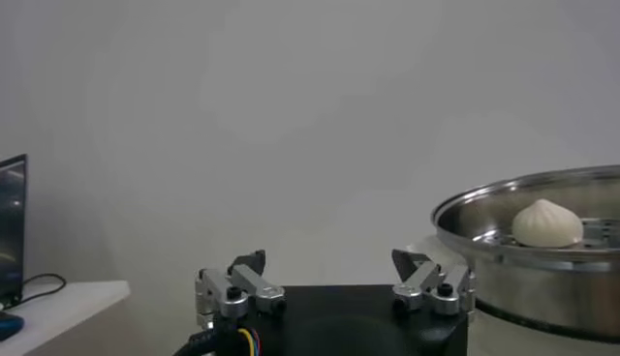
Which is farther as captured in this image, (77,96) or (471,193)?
(77,96)

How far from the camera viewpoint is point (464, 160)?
26.20 inches

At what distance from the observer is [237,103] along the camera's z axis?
671 millimetres

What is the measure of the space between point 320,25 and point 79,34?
0.507 metres

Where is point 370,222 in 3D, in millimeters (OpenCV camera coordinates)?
(125, 89, 695)

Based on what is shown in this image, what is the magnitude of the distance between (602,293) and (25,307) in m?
0.698

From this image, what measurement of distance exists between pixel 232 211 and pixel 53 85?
0.475 metres

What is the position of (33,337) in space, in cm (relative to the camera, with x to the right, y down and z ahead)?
(-33.3, 18.6, 37.6)

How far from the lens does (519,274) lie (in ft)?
0.868

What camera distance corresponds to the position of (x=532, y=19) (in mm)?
615

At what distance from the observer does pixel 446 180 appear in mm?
674

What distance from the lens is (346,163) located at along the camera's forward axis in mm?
678

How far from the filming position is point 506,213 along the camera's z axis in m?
0.467

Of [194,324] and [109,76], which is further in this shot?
[194,324]

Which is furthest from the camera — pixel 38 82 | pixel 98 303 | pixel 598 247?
pixel 38 82

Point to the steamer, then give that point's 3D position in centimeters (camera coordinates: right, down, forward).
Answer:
(542, 261), at (18.2, 6.4, 24.9)

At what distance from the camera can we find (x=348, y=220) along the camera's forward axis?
696mm

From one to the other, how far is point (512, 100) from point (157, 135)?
29.54 inches
